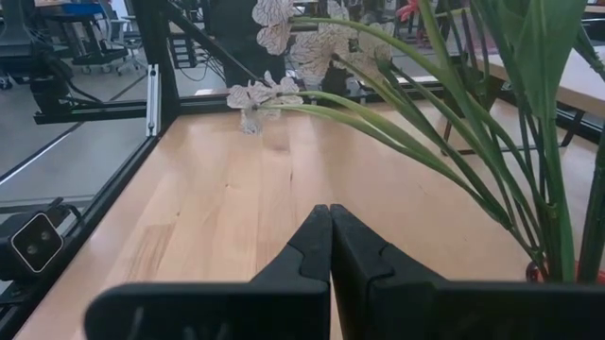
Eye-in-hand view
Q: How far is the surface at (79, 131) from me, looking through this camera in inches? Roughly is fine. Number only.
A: 106
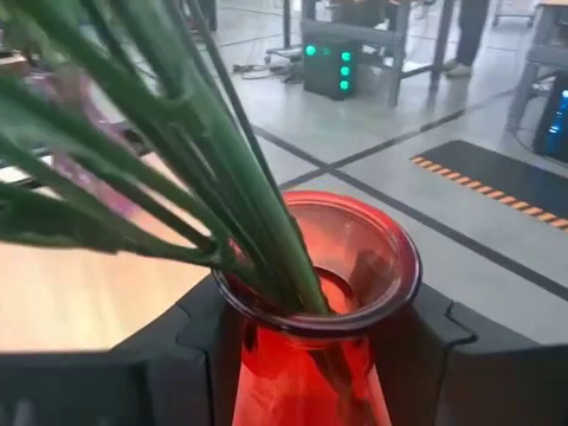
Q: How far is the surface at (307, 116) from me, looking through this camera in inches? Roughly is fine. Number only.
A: 128
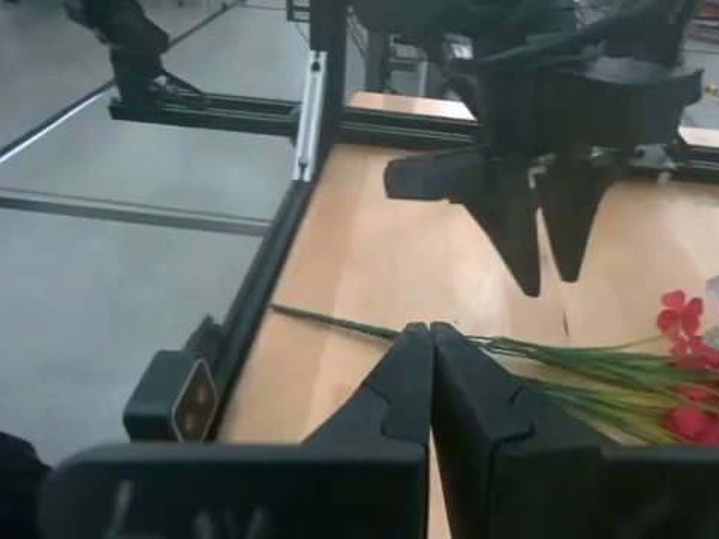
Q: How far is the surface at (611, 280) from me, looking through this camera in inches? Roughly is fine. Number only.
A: 17
